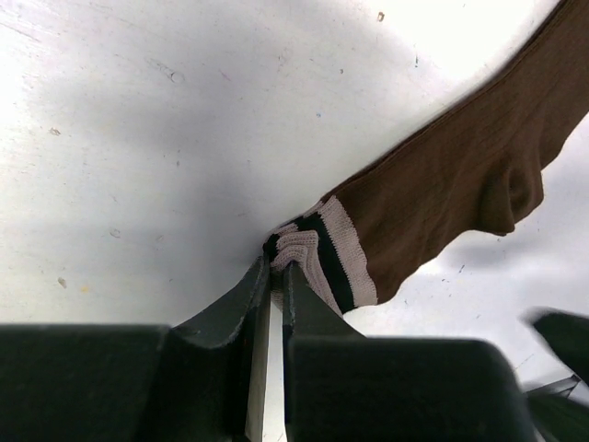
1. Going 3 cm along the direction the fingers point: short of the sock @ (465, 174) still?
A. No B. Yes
B
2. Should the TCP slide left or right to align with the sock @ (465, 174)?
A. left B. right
B
